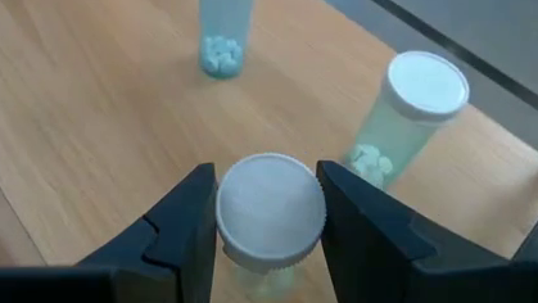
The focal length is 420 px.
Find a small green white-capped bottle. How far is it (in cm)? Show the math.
Position in the image: (270, 224)
Opposite edges: (220, 234), (325, 213)
Span in the image = √((325 - 220)² + (234 - 213)²) = 107 px
True span ≈ 2.3 cm
Distance from the camera = focal length · true span / span in the image = 420 · 2.3 / 107 = 9.0 cm
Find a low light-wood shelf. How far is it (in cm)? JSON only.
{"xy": [4, 96], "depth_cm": 19.3}
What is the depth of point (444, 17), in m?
1.805
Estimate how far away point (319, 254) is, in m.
0.162
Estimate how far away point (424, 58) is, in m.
0.135
